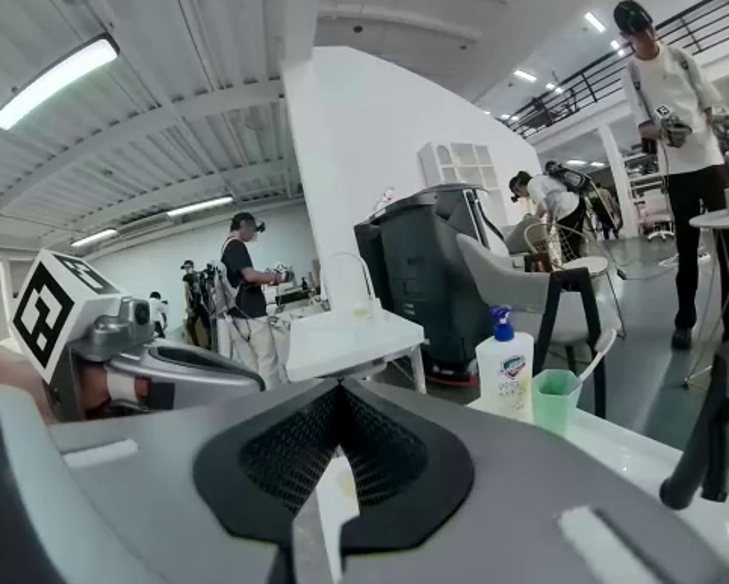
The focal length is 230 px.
(1) Estimate the camera's range to the bottle at (502,368). Answer in m. Answer in JSON.
Solution: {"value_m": 0.32}
(2) is pixel (298,70) behind pixel (377,120) depth-wise
Answer in JSON.
Solution: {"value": false}
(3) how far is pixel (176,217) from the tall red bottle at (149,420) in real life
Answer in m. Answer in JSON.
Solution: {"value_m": null}
